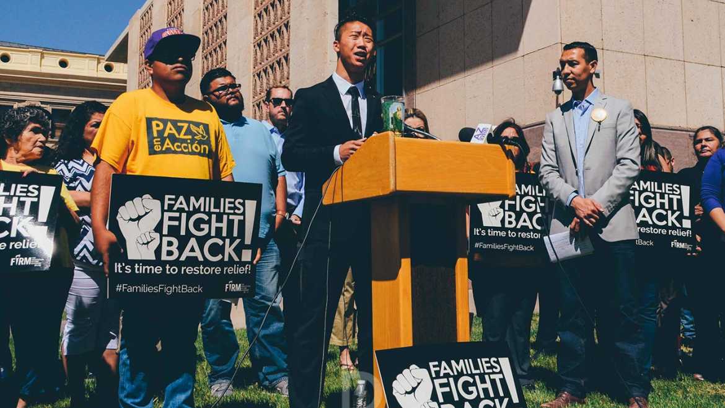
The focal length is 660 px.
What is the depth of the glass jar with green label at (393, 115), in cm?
283.8
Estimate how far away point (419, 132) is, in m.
2.95
